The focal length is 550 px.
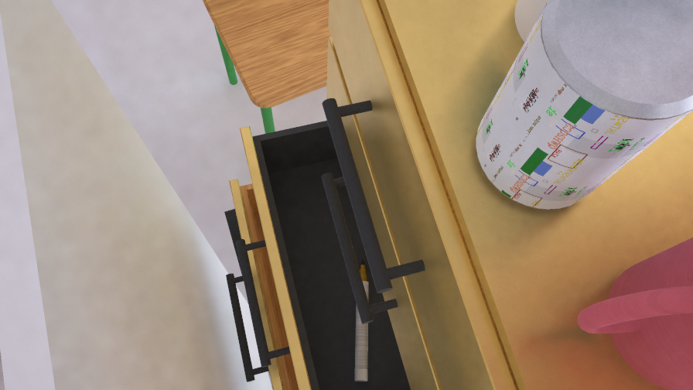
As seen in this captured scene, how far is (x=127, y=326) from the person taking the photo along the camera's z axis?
1.204 ft

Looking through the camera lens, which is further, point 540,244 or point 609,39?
point 540,244

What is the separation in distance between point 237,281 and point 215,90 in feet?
4.124

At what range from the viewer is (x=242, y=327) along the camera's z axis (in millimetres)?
749

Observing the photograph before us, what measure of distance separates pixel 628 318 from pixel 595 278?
8.4 centimetres

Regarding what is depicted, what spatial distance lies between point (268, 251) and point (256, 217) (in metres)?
0.293

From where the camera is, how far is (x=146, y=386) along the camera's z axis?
0.370 meters

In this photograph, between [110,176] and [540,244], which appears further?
[110,176]

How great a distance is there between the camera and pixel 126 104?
185.8 cm

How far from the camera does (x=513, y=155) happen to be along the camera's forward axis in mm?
277

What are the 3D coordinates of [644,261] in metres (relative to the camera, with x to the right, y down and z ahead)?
(0.152, 0.034, 0.281)

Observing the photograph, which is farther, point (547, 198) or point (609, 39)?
point (547, 198)

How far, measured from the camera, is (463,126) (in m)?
0.328

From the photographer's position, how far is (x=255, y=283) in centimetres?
71.4

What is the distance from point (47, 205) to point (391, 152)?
0.215 meters

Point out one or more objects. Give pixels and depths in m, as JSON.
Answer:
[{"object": "can", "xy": [587, 97], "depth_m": 0.214}, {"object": "mug", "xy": [654, 336], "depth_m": 0.252}, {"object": "marker", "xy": [361, 337], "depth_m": 0.665}]

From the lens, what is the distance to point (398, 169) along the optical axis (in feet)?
1.239

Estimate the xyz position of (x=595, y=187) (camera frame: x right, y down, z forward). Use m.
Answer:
(0.130, -0.004, 0.288)
